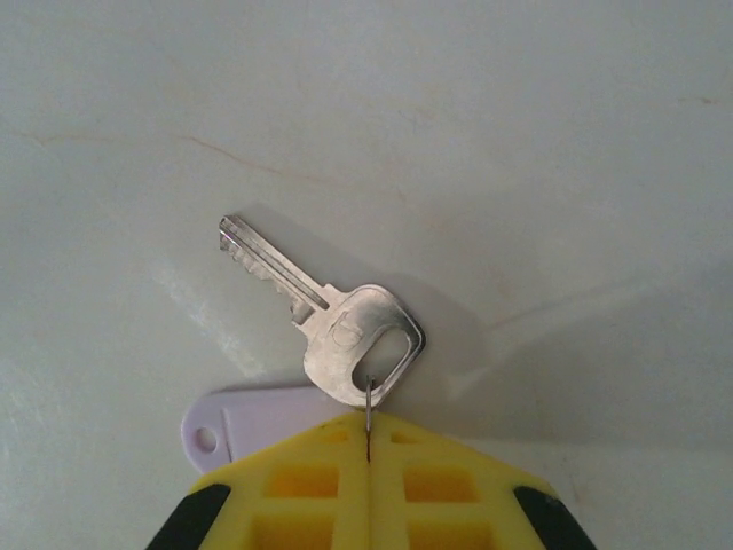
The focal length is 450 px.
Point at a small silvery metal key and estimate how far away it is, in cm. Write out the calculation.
Pixel: (341, 323)
Opposite edges: (220, 235), (400, 375)
Apparent span = √((400 - 220)² + (375 - 235)²) = 228 px
Actual span ≈ 5.2 cm
Distance from the camera = focal length × actual span / apparent span = 450 × 5.2 / 228 = 10.3 cm
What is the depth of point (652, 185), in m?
0.085
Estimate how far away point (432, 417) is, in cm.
9.6
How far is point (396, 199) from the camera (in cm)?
9.5
